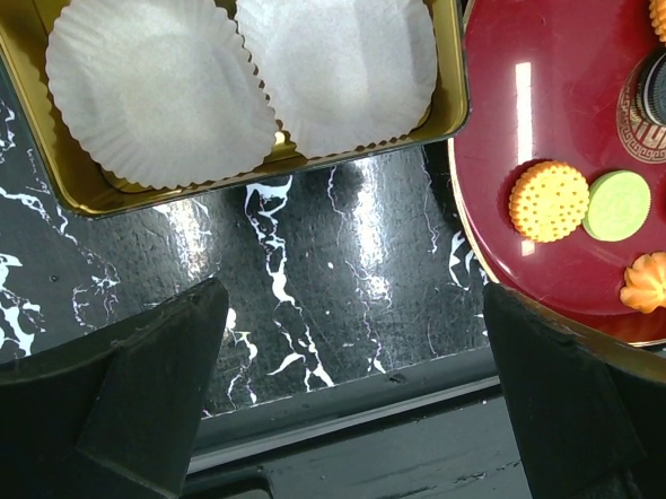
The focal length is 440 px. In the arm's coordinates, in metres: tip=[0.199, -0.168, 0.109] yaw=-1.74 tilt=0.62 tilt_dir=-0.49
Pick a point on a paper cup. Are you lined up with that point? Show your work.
Paper cup: pixel (156, 92)
Spot straight below the gripper: (319, 216)
Offset right in the image ≈ -0.076 m
Offset up in the image ≈ 0.065 m
Image right, in the arm's axes = (cos(yaw), sin(yaw)) = (cos(-1.74), sin(-1.74)) = (-0.168, -0.986)
Image up, in the arm's axes = (-sin(yaw), cos(yaw)) = (0.986, -0.168)
Move = offset right * image right + offset up * image up = -0.076 * (-0.168, -0.986) + 0.065 * (0.986, -0.168) = (0.077, 0.064) m
New position = tip + move = (0.199, -0.168) + (0.077, 0.064) = (0.276, -0.104) m
Length of the move = sqrt(0.077^2 + 0.064^2) = 0.100 m
Lined up (within 0.02 m)? 0.100 >= 0.02, so no
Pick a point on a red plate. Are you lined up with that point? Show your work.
Red plate: pixel (560, 35)
Spot straight below the gripper: (319, 216)
Offset right in the image ≈ 0.132 m
Offset up in the image ≈ 0.098 m
Image right, in the arm's axes = (cos(yaw), sin(yaw)) = (cos(-1.74), sin(-1.74)) = (-0.168, -0.986)
Image up, in the arm's axes = (-sin(yaw), cos(yaw)) = (0.986, -0.168)
Move = offset right * image right + offset up * image up = 0.132 * (-0.168, -0.986) + 0.098 * (0.986, -0.168) = (0.074, -0.147) m
New position = tip + move = (0.199, -0.168) + (0.074, -0.147) = (0.273, -0.315) m
Length of the move = sqrt(0.074^2 + (-0.147)^2) = 0.165 m
Lined up (within 0.02 m)? 0.165 >= 0.02, so no
